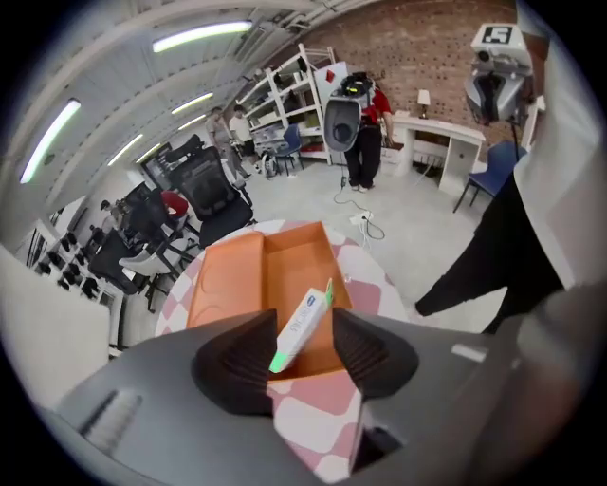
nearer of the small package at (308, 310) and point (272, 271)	The small package at (308, 310)
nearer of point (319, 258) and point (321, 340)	Point (321, 340)
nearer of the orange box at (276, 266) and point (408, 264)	The orange box at (276, 266)
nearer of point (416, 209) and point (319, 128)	Point (416, 209)
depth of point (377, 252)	106 cm
